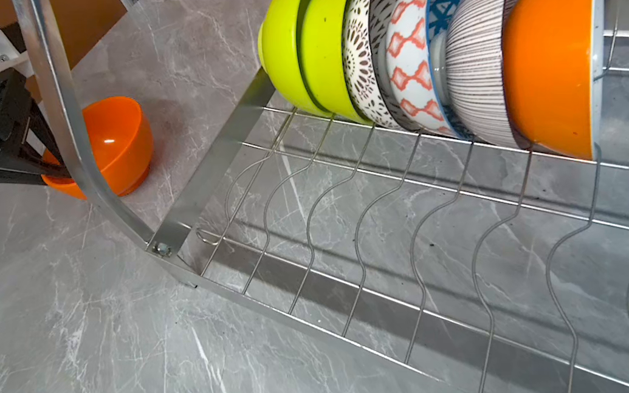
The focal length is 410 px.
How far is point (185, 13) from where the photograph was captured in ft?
2.008

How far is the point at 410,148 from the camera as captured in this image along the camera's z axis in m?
0.361

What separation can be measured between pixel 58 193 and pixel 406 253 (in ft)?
1.300

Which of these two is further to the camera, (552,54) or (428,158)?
(428,158)

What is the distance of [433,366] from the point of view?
10.33 inches

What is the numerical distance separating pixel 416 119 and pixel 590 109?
10.2 centimetres

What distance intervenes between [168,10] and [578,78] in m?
0.599

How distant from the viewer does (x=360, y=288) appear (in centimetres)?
30.2

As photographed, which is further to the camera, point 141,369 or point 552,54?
point 141,369

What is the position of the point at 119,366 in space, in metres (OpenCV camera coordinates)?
(-0.154, 0.125, 0.323)

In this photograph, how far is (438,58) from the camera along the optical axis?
25.3 cm

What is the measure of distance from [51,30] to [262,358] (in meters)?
0.230

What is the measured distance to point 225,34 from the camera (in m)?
0.549

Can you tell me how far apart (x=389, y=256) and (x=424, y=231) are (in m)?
0.033

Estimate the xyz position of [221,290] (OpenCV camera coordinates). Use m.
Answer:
(-0.072, 0.068, 0.317)

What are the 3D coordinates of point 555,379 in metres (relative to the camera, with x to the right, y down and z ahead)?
(0.140, 0.099, 0.242)

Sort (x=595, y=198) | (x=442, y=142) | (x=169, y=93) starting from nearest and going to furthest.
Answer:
1. (x=595, y=198)
2. (x=442, y=142)
3. (x=169, y=93)

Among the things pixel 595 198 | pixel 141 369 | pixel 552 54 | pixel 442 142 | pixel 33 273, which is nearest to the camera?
pixel 552 54

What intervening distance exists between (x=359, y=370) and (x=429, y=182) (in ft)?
0.488

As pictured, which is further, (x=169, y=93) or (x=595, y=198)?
(x=169, y=93)

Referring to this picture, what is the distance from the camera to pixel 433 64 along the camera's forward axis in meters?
0.254

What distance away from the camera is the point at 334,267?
12.52 inches

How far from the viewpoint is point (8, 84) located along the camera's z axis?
33.7 cm
